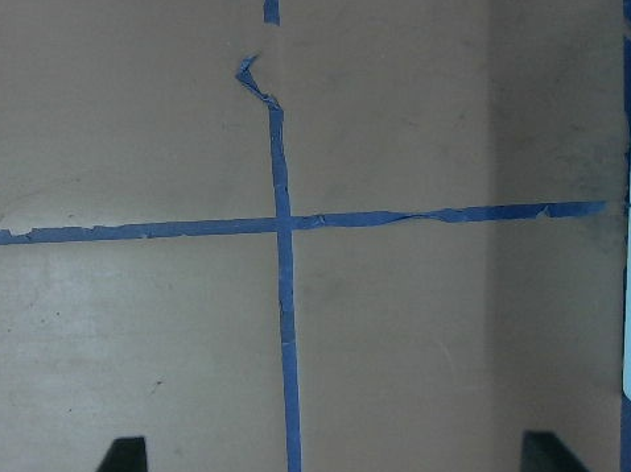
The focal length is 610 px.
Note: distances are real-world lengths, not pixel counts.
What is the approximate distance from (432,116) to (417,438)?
229 millimetres

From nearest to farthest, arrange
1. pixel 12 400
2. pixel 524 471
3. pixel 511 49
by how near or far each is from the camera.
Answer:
pixel 524 471 < pixel 511 49 < pixel 12 400

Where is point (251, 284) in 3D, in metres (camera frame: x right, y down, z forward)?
(-0.045, 0.034, 0.427)

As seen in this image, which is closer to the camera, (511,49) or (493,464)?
(511,49)

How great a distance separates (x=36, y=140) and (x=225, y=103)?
0.132 meters

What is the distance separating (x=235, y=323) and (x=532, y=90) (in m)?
0.258

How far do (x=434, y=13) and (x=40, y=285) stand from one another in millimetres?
329

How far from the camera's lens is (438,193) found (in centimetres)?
42.1

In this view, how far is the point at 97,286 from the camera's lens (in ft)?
1.394

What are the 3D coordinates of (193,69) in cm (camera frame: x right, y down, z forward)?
(-8.2, -11.2, 40.5)

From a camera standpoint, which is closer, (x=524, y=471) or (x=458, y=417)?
(x=524, y=471)

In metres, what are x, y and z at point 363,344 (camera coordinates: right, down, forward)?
(0.034, 0.077, 0.435)

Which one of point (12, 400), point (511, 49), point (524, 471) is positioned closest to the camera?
point (524, 471)

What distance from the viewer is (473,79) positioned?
411 mm

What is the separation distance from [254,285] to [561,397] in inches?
9.16

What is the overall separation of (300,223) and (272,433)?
15.4 centimetres

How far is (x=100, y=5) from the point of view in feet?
1.306

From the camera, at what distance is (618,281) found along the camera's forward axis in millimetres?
432

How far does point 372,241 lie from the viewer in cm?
42.5

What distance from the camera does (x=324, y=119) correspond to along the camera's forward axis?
0.412m

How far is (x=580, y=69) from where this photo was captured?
411 mm

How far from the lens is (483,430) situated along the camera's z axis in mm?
446
